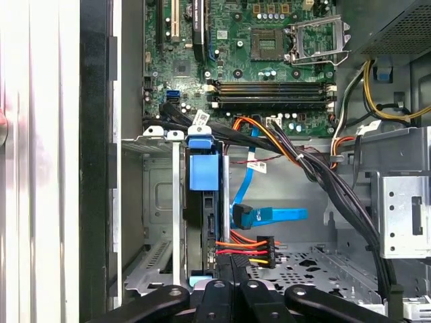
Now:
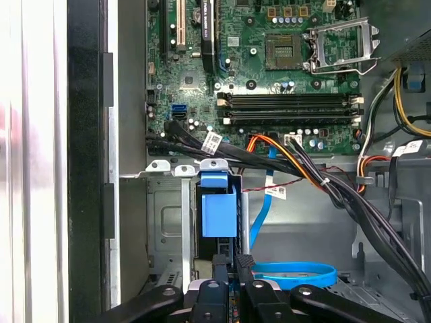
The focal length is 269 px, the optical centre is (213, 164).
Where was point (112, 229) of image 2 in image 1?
[115, 181]
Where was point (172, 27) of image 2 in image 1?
[167, 20]
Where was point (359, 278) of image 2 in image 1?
[332, 248]
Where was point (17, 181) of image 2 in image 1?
[23, 159]
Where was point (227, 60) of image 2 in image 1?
[217, 51]
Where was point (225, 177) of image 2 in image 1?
[209, 140]
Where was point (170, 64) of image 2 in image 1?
[165, 54]
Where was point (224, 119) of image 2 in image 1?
[213, 103]
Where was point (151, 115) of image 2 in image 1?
[147, 99]
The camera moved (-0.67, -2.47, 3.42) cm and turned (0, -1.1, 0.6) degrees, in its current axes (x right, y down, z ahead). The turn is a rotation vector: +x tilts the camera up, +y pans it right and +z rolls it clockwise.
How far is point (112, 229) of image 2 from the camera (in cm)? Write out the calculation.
In image 1: (115, 181)
Lens distortion: small
Without the rotation = (115, 181) rotated by (0, 1.1, -0.6) degrees = (121, 182)
Disparity in y = 182 - 229 = -47 px
Pixels from centre = 182 - 164 = 18 px
Depth = (focal length * move down - pixels from centre * move ahead) / disparity = (269 * (-2.47) - 18 * 3.42) / (-47) = (-664.43 - 61.56) / (-47) = -725.99 / (-47) = 15.4 cm
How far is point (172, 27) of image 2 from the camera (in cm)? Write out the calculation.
In image 1: (167, 20)
Lens distortion: small
Without the rotation = (167, 20) rotated by (0, 1.1, -0.6) degrees = (171, 21)
Disparity in y = 21 - 27 = -6 px, too small to triangulate
Estimated depth: about 29.7 cm
